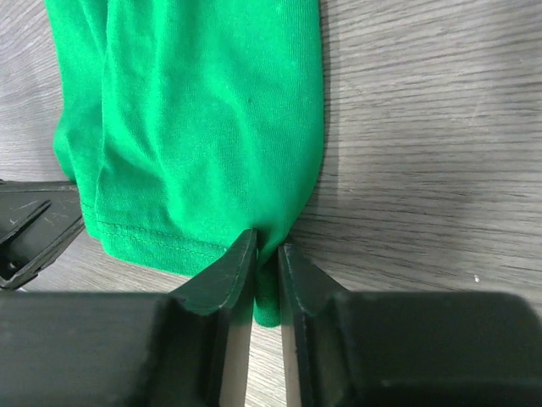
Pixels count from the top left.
What's the distance from my viewpoint to the point at <516, 32>? Report lengths in centimetres.
Answer: 8.8 cm
Camera-to-point at <446, 58> range? Report lengths in centimetres.
Answer: 9.8 cm
Give the depth of the point at <376, 199> relative to the camera. Report lengths in centimetres.
Answer: 12.2 cm
How far off is the point at <414, 152> from whoever took this picture? Report lengths in centimetres.
Answer: 11.0 cm
dist the point at <223, 181> to the point at <516, 32>? Report lengths in centimetres.
Answer: 11.3 cm
How much distance separates the camera from the point at <177, 23>? Report lengths in centimetres.
Answer: 14.0 cm
